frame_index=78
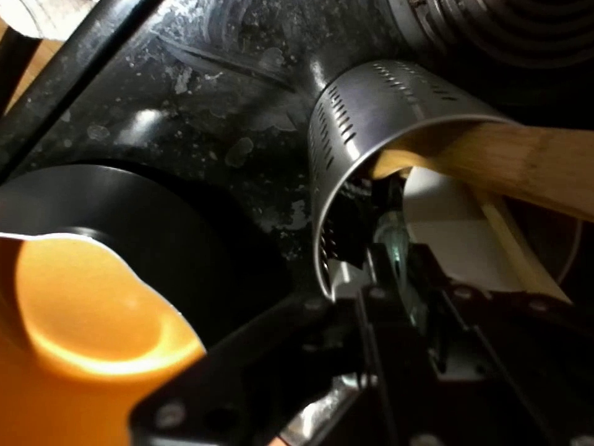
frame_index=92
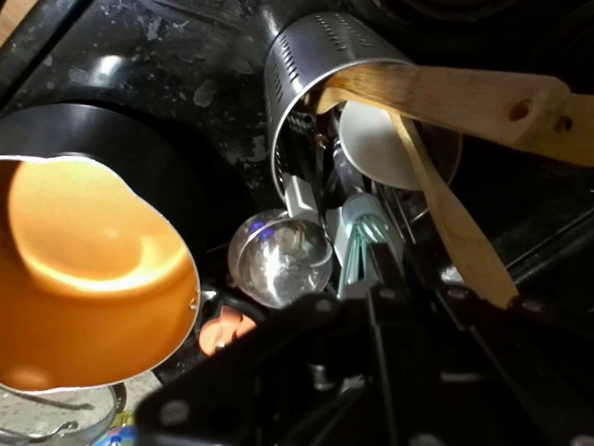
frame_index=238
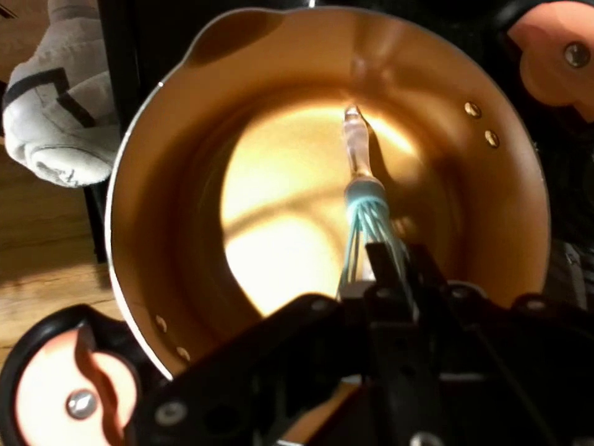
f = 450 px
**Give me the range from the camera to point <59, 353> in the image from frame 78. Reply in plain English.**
The camera is separated from point <59, 353> in the image from frame 78 by 0.426 m.

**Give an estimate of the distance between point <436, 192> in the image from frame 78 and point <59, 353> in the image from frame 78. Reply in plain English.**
Between point <436, 192> in the image from frame 78 and point <59, 353> in the image from frame 78, the distance is 0.372 m.

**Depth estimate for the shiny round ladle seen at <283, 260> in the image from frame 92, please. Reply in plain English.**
Looking through the camera, the shiny round ladle seen at <283, 260> in the image from frame 92 is about 0.276 m away.

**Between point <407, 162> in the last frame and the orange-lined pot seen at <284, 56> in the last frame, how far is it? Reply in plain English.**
The real-world distance between the orange-lined pot seen at <284, 56> in the last frame and point <407, 162> in the last frame is approximately 0.131 m.

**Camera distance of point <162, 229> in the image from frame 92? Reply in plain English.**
Along the camera's viewing axis, point <162, 229> in the image from frame 92 is 0.480 m out.

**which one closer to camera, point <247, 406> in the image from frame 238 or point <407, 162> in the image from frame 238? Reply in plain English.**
Point <247, 406> in the image from frame 238 and point <407, 162> in the image from frame 238 differ in depth, and the closer of them is point <247, 406> in the image from frame 238.

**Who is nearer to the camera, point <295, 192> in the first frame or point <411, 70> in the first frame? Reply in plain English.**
In the comparison between point <295, 192> in the first frame and point <411, 70> in the first frame, the closer to the camera is point <411, 70> in the first frame.

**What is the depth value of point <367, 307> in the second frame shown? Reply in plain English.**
The distance from the camera to point <367, 307> in the second frame shown is 0.122 m.

